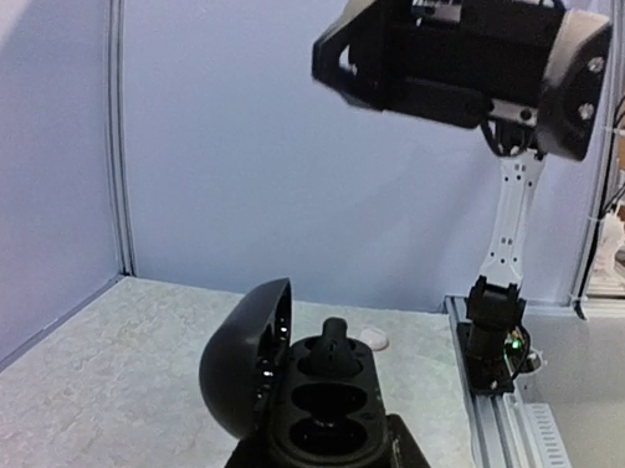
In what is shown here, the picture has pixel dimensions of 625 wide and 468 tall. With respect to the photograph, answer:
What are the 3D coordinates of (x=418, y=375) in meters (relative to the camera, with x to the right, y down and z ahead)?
(0.160, 0.217, 0.610)

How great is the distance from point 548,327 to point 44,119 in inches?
40.59

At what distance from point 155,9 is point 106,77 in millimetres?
184

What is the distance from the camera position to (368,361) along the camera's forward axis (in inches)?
4.05

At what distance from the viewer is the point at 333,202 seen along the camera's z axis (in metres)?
0.824

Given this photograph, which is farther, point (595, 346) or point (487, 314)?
point (595, 346)

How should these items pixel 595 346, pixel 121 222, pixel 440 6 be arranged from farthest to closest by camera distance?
pixel 121 222 > pixel 595 346 > pixel 440 6

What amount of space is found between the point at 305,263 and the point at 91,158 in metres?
0.509

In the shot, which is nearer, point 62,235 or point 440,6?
point 440,6

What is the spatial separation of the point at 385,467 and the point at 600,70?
16.7 cm

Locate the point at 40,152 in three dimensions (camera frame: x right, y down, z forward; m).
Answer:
(-0.498, -0.144, 0.655)

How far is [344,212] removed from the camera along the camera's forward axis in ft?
2.713

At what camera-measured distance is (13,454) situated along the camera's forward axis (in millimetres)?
391

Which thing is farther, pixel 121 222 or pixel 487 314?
pixel 121 222

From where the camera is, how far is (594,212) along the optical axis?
0.715 m

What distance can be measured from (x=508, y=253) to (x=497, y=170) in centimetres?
26.2

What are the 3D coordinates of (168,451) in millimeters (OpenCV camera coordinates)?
(-175, 264, 449)

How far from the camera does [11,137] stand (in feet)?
1.897

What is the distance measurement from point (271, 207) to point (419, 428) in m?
0.516

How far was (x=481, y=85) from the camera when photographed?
0.188 m

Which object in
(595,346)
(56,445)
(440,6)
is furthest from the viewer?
(595,346)

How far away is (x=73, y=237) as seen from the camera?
77.8cm

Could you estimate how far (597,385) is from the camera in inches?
21.33
